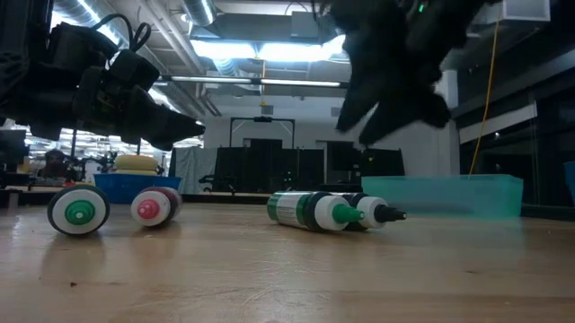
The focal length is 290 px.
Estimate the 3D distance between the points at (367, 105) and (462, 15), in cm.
11.6
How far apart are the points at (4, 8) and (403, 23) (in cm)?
48.8
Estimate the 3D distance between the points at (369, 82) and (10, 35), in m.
0.452
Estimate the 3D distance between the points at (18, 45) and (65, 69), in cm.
7.4
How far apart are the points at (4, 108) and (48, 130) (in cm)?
4.9
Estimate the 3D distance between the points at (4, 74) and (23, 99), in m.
0.033
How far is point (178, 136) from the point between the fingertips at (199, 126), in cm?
3.8
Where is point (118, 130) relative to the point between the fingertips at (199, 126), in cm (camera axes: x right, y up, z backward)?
-9.7, -0.6, 1.3
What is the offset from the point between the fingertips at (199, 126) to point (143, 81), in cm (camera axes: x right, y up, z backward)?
-8.2, 6.4, -2.0
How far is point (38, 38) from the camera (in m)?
0.396
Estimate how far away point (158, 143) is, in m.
0.395
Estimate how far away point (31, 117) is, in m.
0.395
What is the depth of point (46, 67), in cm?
37.5
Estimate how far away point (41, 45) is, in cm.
40.3
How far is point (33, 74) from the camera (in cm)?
36.3
